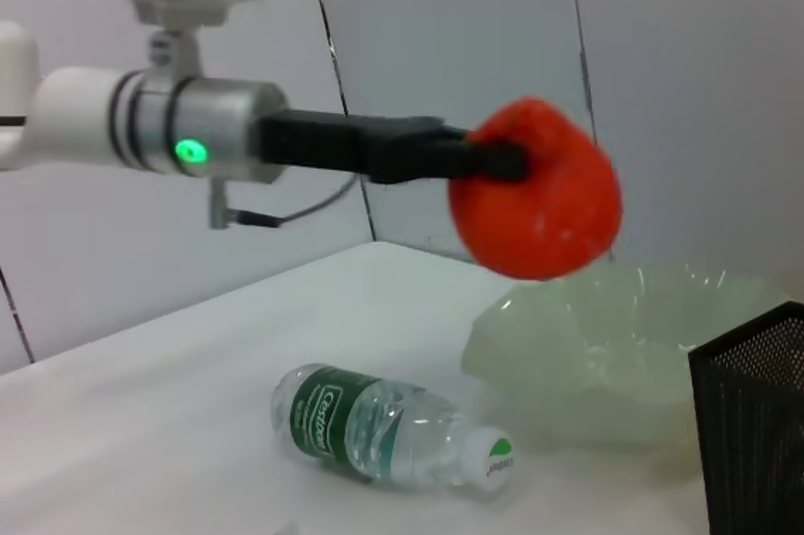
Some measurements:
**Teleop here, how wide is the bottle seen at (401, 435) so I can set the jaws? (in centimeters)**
The estimated width of the bottle seen at (401, 435) is 5.9 centimeters.

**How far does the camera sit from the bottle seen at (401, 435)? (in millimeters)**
The distance from the camera to the bottle seen at (401, 435) is 506 millimeters.

